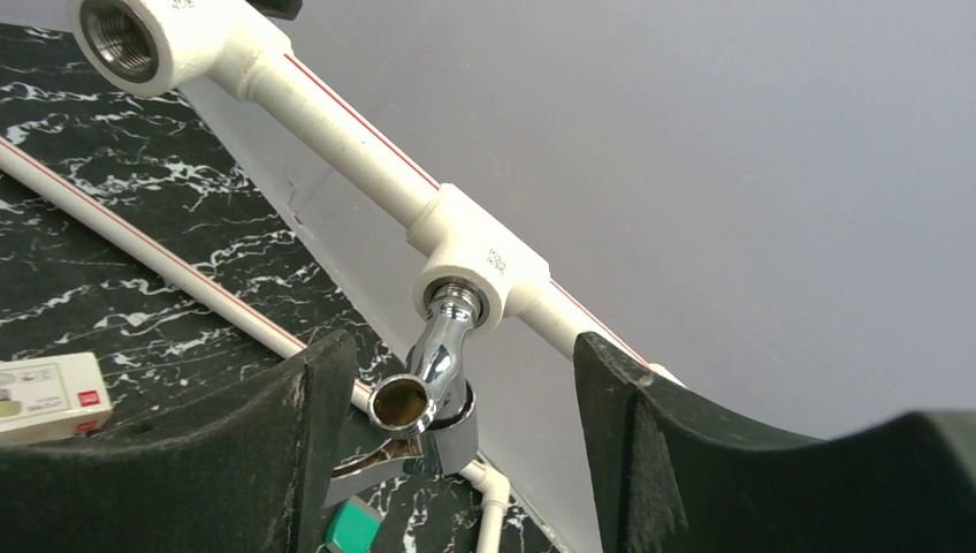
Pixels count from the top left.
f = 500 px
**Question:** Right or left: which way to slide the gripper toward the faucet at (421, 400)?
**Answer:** Left

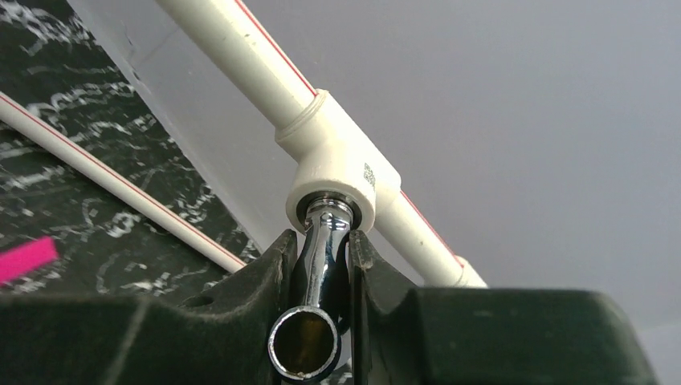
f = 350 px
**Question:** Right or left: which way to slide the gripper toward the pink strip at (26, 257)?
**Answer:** Left

